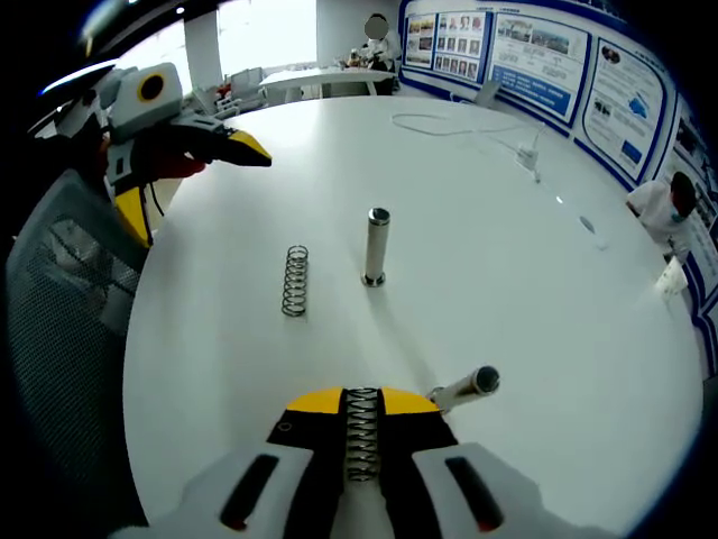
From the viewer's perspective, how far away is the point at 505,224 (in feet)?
0.711

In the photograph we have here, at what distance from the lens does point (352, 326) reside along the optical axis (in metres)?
0.146

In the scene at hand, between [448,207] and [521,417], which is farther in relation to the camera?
[448,207]

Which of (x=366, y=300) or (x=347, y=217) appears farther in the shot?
(x=347, y=217)

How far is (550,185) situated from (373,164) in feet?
1.068

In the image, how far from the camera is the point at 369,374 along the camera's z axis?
0.421 feet

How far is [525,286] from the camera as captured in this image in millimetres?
168

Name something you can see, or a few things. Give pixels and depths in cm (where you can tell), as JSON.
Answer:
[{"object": "spring", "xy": [361, 437]}, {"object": "pin", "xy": [461, 387], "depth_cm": 8.2}]

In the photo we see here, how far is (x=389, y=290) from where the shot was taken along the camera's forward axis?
163mm

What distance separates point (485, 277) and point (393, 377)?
10.9 centimetres

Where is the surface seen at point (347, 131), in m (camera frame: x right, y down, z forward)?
(-0.028, -0.252, 0.353)

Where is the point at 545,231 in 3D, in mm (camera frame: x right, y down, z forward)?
(217, -54, 216)

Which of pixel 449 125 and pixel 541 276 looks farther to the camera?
pixel 449 125

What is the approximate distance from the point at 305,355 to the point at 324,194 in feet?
0.536

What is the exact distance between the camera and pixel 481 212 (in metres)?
0.224

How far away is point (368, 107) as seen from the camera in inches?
19.03

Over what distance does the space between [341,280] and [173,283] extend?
0.154 meters

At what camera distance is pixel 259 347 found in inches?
5.30
